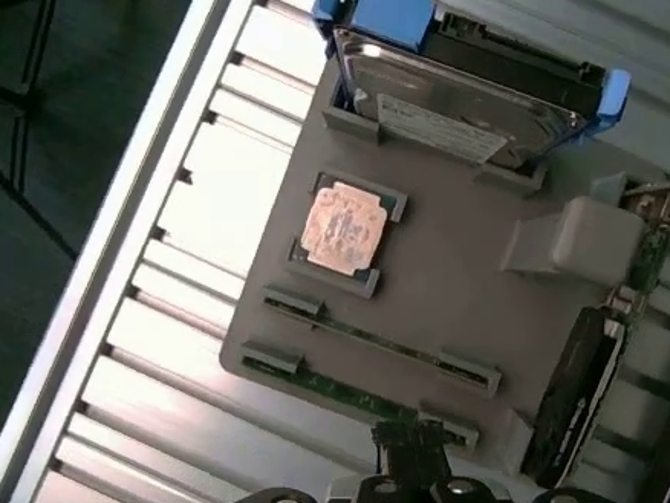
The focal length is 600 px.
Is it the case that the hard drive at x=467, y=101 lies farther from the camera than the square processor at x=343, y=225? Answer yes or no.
no
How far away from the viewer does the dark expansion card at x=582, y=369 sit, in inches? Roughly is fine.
It's roughly 11 in from the lens.
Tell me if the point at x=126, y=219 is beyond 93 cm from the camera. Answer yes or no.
no
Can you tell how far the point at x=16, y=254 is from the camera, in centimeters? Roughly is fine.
About 128 cm.
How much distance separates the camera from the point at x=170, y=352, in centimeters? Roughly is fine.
I'd say 38 cm.
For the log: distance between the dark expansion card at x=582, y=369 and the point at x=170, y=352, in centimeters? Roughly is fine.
Straight line: 24 cm.
